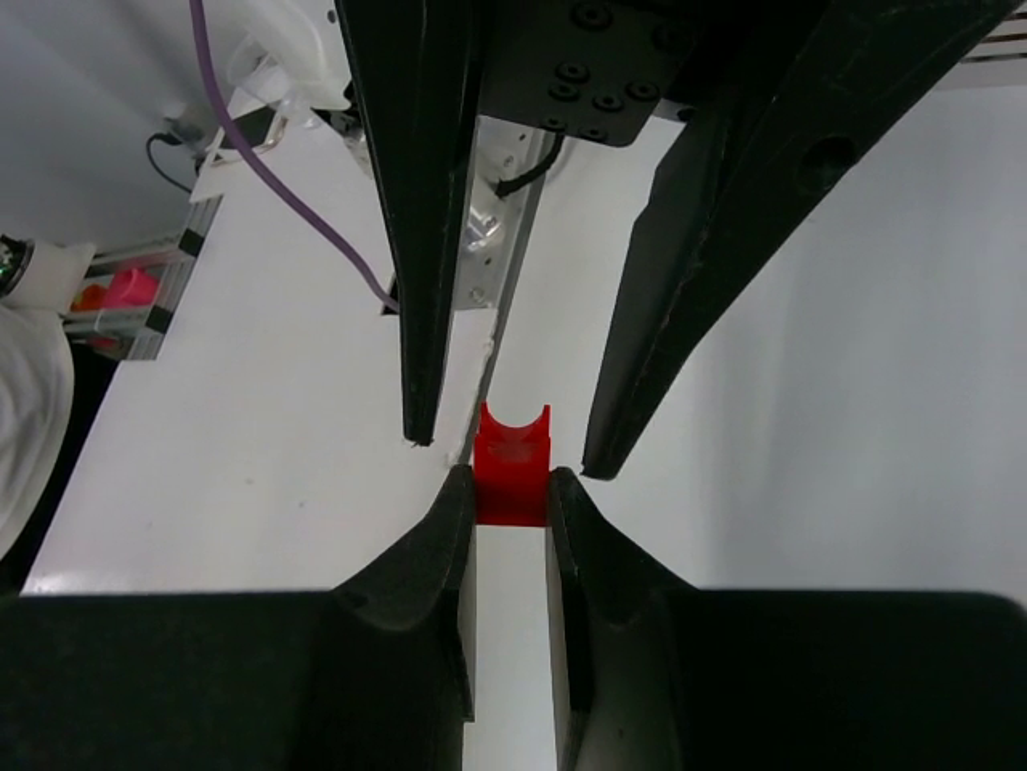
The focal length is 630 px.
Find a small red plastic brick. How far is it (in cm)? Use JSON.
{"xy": [511, 453], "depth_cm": 13.3}
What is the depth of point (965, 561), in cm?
27.7
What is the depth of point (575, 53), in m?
0.12
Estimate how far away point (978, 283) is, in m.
0.31
